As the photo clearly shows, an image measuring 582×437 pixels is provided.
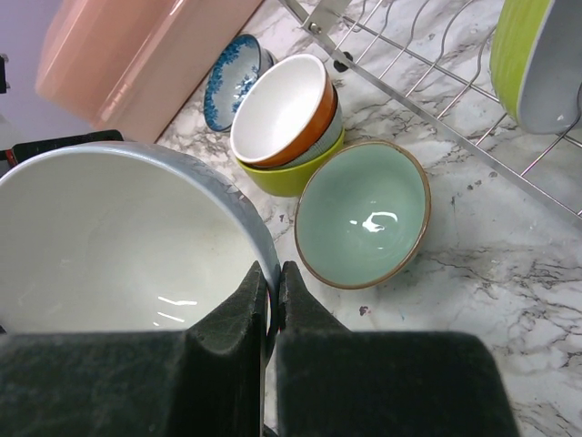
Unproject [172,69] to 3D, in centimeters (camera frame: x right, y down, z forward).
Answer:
(-20.9, -26.0, 60.8)

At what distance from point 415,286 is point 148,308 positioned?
8.22 inches

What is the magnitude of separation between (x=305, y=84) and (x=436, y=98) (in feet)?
0.41

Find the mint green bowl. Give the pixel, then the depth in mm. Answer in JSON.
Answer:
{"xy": [364, 214], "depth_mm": 337}

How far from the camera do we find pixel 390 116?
35.9cm

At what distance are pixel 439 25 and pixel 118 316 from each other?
378 millimetres

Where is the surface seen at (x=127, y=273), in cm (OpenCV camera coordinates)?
(-8.4, 2.6, 17.9)

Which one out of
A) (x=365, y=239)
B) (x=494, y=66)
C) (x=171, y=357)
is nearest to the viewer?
(x=171, y=357)

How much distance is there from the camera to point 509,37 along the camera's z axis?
182mm

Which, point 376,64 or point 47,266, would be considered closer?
point 47,266

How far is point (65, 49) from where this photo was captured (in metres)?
0.53

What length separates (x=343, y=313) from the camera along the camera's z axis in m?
0.33

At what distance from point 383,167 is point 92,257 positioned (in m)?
0.22

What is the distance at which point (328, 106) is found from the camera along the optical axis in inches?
12.09

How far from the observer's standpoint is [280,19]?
1.792ft

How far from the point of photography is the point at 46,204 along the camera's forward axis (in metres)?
0.14

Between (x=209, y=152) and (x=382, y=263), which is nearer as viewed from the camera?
(x=382, y=263)

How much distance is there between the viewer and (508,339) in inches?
9.52
